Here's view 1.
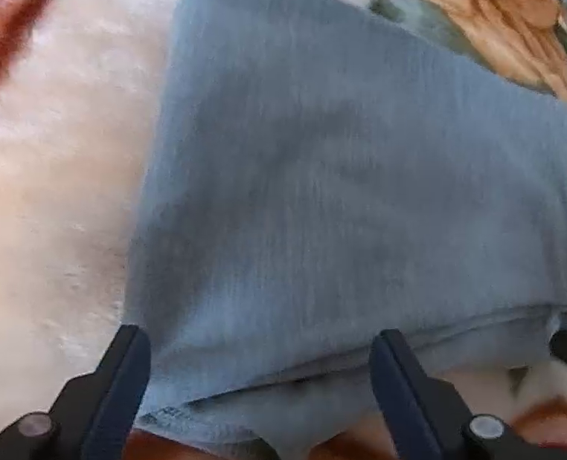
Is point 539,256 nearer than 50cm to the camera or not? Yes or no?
Yes.
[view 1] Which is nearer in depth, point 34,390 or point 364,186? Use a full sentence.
Between point 34,390 and point 364,186, the one closer to the camera is point 34,390.
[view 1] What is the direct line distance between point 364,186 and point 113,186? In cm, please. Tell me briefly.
The estimated distance from point 113,186 to point 364,186 is 10.5cm.
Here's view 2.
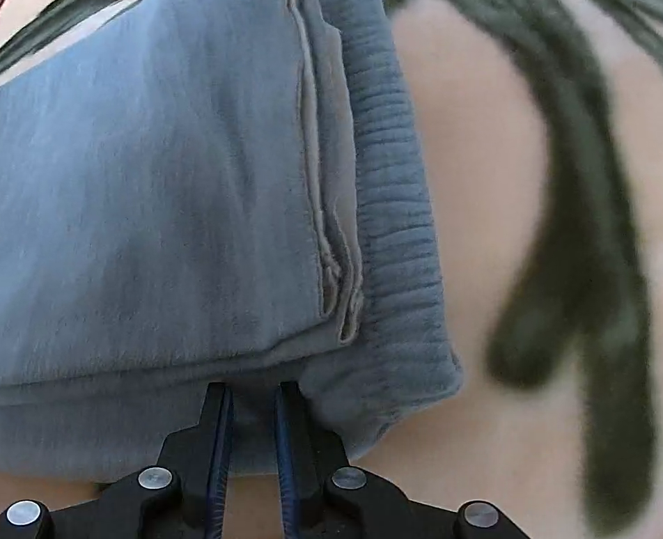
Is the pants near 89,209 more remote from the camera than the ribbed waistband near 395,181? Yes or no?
Yes.
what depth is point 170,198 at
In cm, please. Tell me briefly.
Point 170,198 appears at a camera distance of 11.5cm.
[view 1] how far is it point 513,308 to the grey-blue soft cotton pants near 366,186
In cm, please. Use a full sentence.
The grey-blue soft cotton pants near 366,186 lie at a distance from point 513,308 of about 10.1cm.
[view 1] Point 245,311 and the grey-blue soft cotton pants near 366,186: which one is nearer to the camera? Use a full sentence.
The nearer to the camera, of point 245,311 and the grey-blue soft cotton pants near 366,186, is point 245,311.
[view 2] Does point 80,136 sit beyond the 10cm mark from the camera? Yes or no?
Yes.
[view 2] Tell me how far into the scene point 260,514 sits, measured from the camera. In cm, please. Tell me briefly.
The distance between the lens and point 260,514 is 10.1cm.
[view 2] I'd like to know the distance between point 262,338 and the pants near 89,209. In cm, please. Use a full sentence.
The real-world distance between point 262,338 and the pants near 89,209 is approximately 7.6cm.
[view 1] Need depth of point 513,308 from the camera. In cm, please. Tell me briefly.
The depth of point 513,308 is 20.8cm.
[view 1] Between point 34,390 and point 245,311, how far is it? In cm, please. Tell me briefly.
The straight-line distance between point 245,311 and point 34,390 is 7.5cm.
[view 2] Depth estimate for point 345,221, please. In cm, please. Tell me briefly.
Point 345,221 lies at roughly 9.2cm from the camera.
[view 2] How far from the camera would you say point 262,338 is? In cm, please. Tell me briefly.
In camera coordinates, point 262,338 has a depth of 9.8cm.
